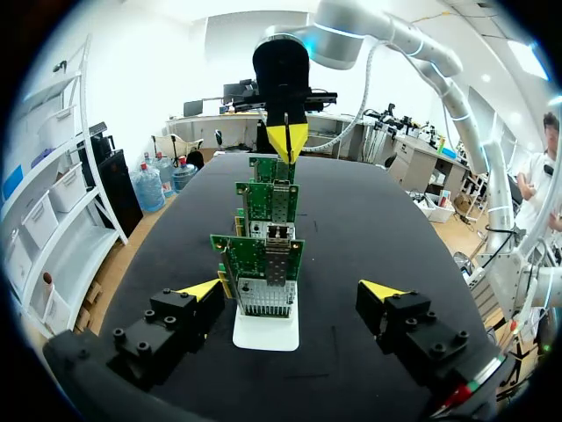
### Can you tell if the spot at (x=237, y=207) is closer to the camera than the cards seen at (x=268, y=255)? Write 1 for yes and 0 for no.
0

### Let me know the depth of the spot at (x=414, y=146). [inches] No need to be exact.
approx. 60 in

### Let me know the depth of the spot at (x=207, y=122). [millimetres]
approx. 2650 mm

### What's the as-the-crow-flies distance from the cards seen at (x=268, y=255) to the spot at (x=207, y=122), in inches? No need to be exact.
approx. 130 in

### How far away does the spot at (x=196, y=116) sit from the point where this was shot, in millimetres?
approx. 2031 mm

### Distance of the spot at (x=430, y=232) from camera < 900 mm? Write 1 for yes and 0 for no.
1

